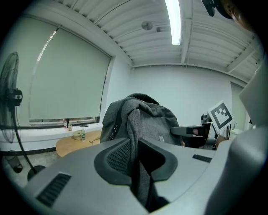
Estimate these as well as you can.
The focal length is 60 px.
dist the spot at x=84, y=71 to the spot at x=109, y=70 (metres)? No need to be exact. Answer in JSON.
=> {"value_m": 0.9}
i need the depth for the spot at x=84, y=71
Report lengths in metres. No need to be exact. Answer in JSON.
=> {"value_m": 1.3}
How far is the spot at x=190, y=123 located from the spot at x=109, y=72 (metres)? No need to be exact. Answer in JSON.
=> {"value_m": 3.5}
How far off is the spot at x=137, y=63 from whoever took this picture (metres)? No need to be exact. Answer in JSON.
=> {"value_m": 2.7}
